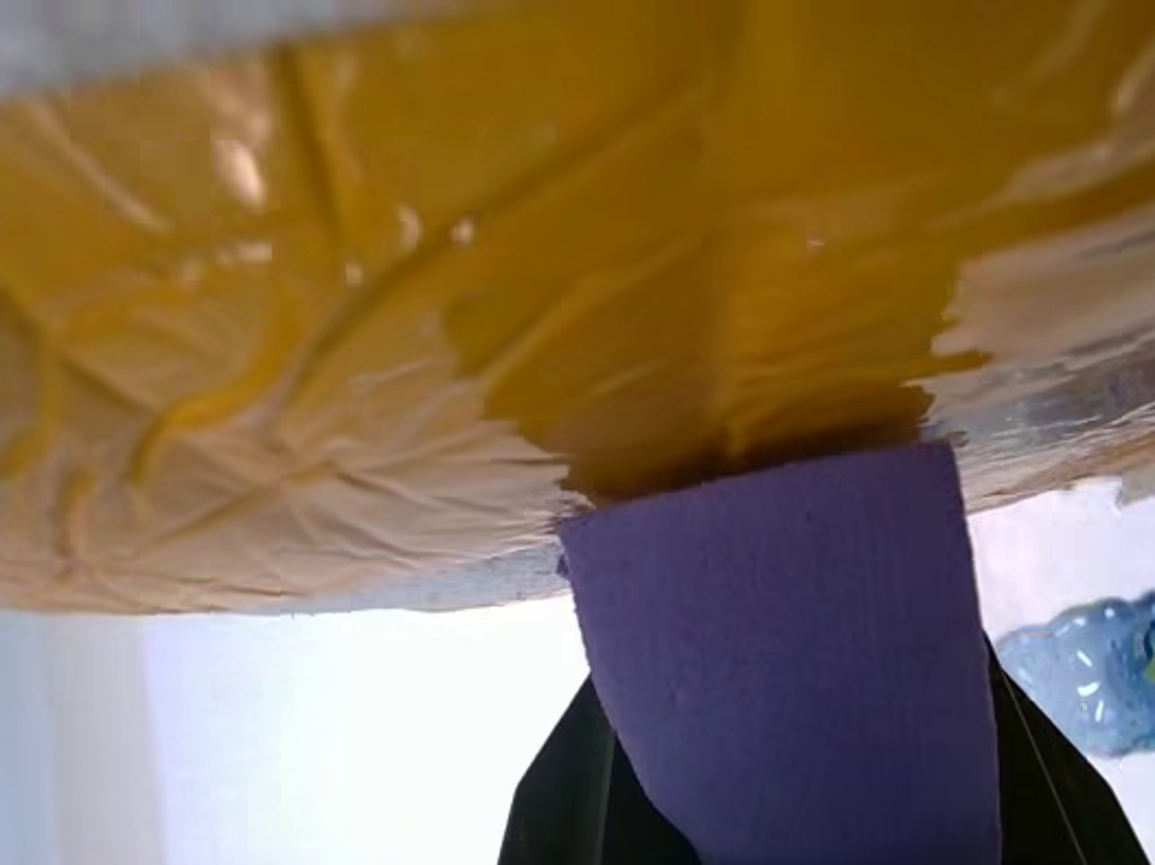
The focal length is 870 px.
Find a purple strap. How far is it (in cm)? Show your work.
Pixel: (781, 618)
Endpoints: (649, 792), (994, 730)
Size in the image = sqrt((994 - 649)^2 + (792 - 730)^2) = 351 px
True size: about 2.5 cm
Depth = focal length * true size / size in the image = 870 * 2.5 / 351 = 6.2 cm
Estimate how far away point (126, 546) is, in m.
0.072
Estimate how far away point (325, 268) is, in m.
0.038
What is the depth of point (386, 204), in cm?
3.5
